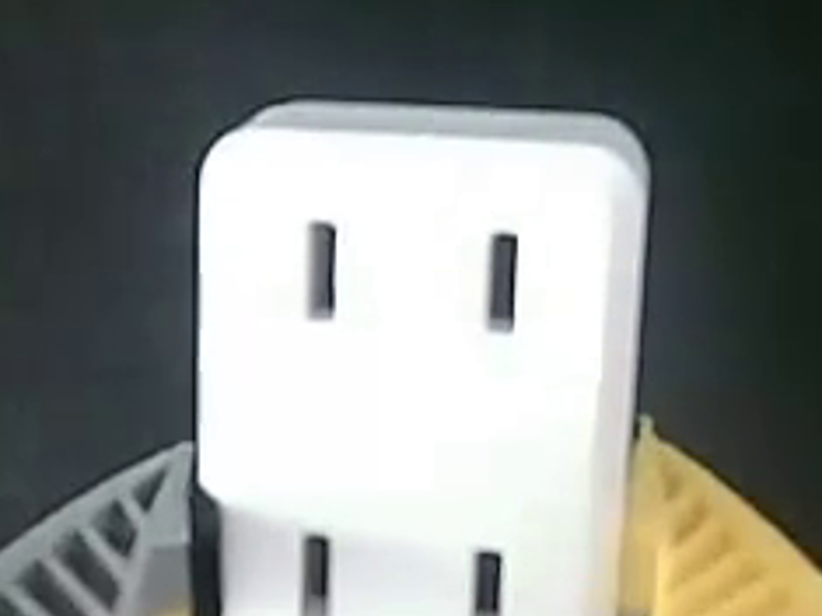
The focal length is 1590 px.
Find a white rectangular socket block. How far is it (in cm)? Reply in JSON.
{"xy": [421, 274], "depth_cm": 11.5}
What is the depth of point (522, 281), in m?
0.11
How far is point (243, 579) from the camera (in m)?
0.12
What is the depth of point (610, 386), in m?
0.12
